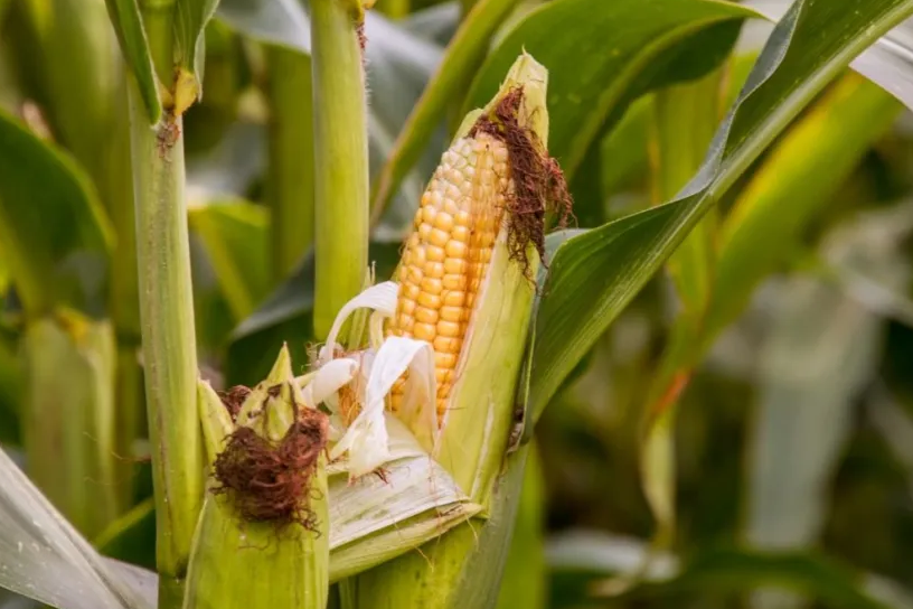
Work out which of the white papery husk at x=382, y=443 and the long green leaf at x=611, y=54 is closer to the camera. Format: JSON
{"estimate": "white papery husk"}

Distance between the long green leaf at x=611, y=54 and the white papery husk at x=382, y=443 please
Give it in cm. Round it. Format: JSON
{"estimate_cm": 26}

